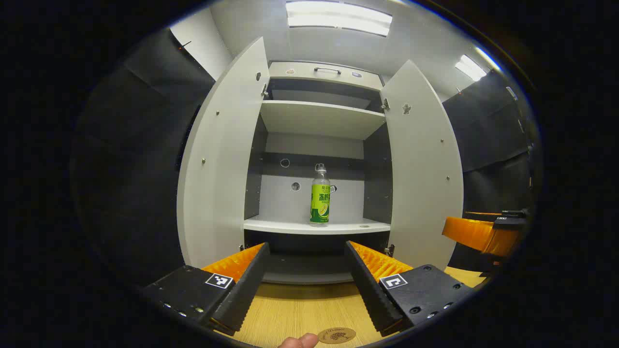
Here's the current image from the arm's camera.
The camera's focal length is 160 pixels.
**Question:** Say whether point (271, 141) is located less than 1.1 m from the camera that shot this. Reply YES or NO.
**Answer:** YES.

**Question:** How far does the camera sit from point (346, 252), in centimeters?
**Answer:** 14.3 cm.

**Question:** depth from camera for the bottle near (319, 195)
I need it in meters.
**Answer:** 0.447 m.

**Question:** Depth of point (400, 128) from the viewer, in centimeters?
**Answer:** 41.3 cm.

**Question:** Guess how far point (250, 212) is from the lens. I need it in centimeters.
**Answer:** 50.0 cm.

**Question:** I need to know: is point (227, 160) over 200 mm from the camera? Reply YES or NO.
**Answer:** YES.

